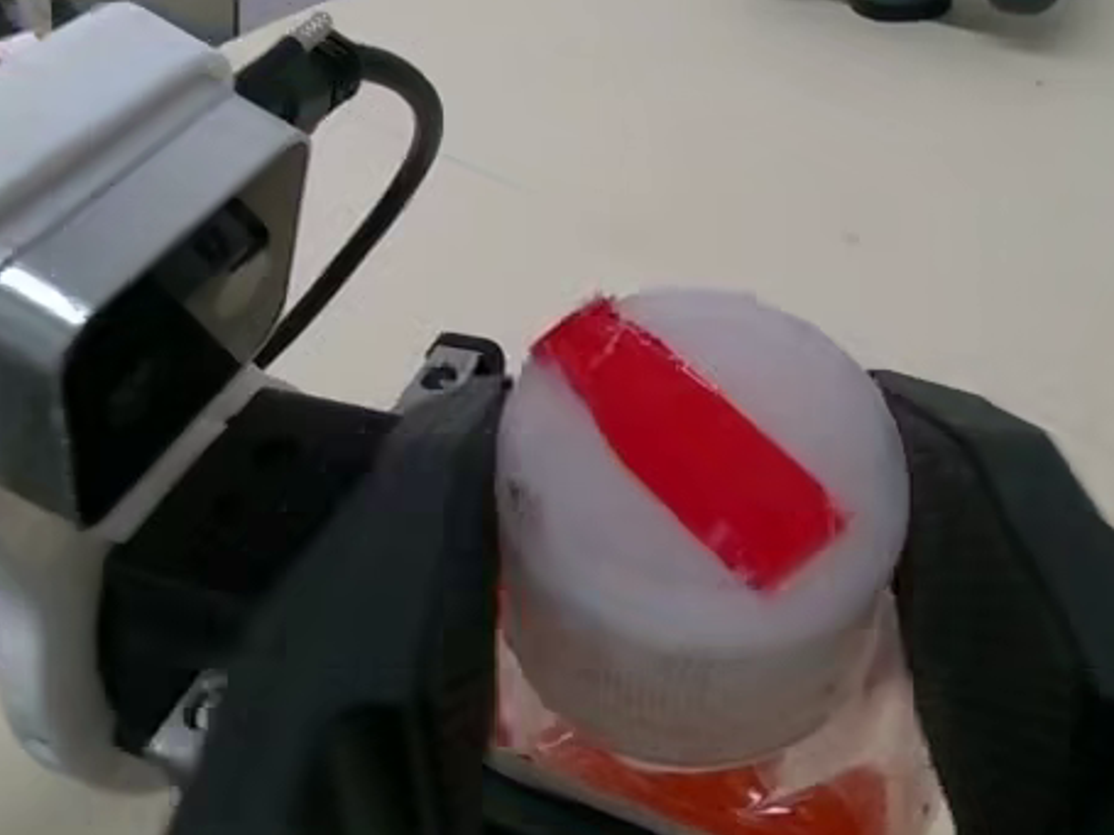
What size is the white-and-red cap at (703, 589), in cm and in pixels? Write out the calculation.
Physical size: about 4.3 cm
Edges: (703, 292), (703, 765)
Size in pixels = 765 - 292 = 473 px
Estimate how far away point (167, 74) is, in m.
0.105
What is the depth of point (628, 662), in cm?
8.0
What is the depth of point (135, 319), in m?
0.099
